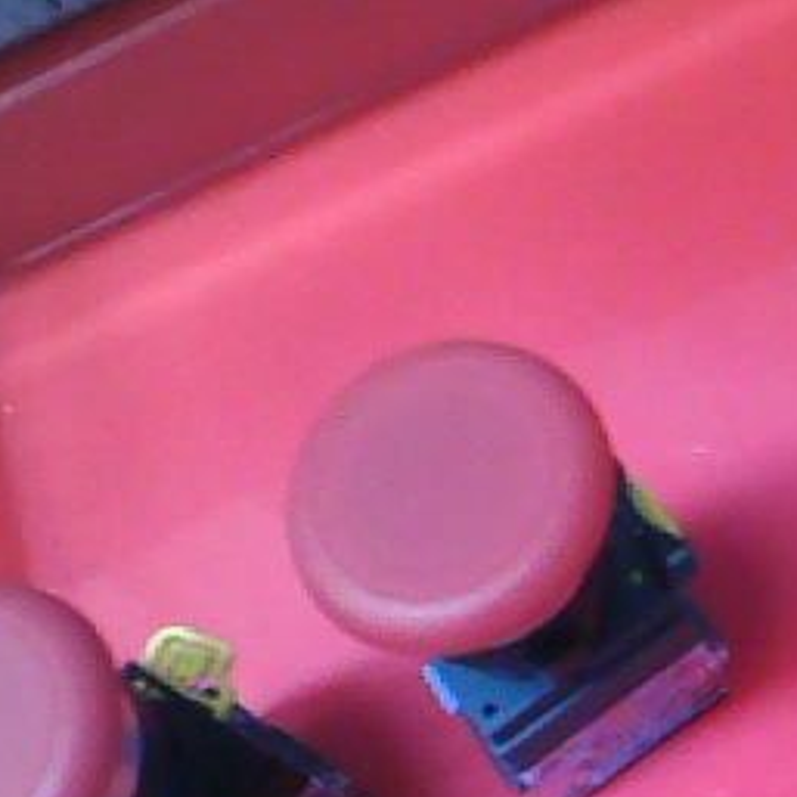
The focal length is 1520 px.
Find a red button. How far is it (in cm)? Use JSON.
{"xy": [454, 482], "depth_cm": 17.3}
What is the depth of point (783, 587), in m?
0.238
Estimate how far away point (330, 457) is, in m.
0.178
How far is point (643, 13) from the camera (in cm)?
28.6
